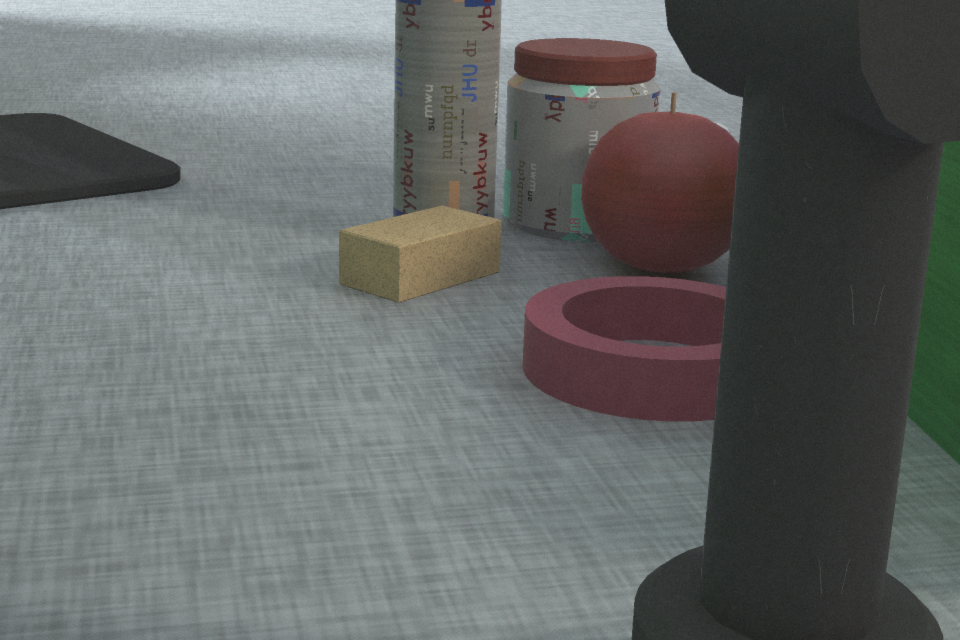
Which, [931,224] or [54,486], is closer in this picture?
[931,224]

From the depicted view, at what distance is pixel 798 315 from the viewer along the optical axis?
0.291 meters

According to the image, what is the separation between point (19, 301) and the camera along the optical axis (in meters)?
0.637

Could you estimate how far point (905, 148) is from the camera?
28.0 cm

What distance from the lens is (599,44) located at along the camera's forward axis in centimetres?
77.6

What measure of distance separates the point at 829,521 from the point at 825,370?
34 millimetres

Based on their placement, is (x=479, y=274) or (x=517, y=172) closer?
(x=479, y=274)

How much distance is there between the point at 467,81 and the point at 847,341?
439 mm

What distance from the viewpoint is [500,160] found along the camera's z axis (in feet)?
3.114

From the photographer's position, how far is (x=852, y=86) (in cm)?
26.3

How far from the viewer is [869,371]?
0.294m

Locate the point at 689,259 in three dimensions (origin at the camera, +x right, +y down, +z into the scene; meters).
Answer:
(0.100, -0.029, 0.685)

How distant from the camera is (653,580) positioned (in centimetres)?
34.1

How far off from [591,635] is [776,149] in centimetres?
15.5

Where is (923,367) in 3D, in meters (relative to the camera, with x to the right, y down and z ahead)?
(0.162, 0.017, 0.525)

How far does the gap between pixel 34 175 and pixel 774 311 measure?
0.623 metres

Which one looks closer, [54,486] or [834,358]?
[834,358]

